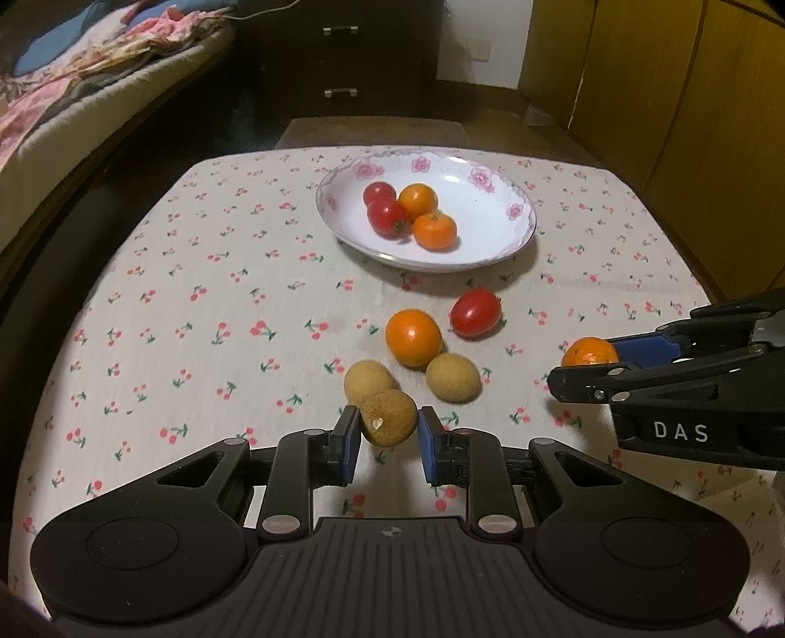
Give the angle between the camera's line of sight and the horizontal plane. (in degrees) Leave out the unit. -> 51
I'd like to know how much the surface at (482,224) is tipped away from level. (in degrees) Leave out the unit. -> 10
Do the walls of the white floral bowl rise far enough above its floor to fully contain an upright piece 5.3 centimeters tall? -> Nope
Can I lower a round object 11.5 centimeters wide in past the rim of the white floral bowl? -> Yep
